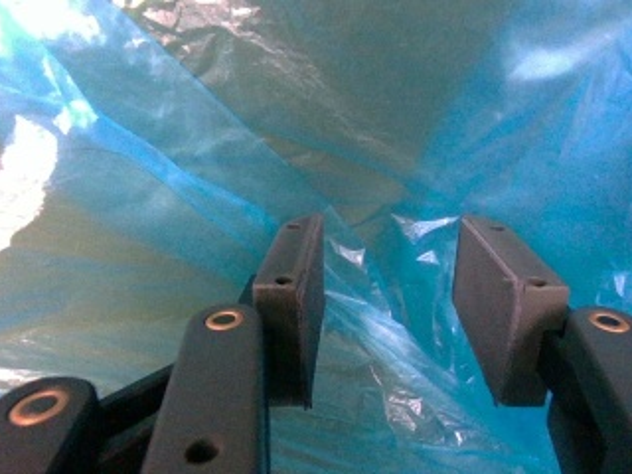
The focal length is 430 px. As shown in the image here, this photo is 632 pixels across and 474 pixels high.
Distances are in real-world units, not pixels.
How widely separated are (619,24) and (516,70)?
0.041m

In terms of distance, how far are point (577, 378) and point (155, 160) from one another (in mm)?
145

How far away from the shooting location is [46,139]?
15.7 cm

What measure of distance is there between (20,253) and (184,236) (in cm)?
5.7

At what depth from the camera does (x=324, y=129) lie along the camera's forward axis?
0.152 metres

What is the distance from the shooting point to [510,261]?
77mm

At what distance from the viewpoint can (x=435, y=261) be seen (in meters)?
0.148

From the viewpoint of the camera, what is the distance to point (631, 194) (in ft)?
0.492

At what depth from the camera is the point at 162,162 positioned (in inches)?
6.24

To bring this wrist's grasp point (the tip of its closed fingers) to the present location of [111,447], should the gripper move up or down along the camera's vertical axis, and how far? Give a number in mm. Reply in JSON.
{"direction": "down", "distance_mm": 22}

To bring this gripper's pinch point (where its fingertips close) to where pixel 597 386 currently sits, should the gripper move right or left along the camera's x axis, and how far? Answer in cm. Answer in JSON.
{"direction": "right", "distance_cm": 1.7}

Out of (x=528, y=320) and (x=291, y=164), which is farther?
(x=291, y=164)

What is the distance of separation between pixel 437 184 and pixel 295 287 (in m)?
0.097

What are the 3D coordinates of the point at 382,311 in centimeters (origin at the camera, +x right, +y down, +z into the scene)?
(2.5, 2.8, 15.8)

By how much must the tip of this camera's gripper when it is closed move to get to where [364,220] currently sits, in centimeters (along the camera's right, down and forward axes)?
(-0.1, -1.4, 4.5)

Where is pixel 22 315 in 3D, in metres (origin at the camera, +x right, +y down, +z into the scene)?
(-0.107, 0.029, 0.165)

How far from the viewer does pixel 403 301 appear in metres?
0.157

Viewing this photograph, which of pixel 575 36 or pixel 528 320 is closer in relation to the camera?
pixel 528 320

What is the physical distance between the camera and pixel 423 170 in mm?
154

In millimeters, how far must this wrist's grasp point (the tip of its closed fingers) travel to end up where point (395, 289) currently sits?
48

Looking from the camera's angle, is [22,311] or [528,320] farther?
[22,311]

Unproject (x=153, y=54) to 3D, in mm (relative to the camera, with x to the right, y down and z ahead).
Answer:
(-56, -64, 154)

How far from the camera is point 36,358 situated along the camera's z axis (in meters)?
0.161

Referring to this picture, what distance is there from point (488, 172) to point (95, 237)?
0.473ft

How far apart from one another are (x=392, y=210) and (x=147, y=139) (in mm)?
92
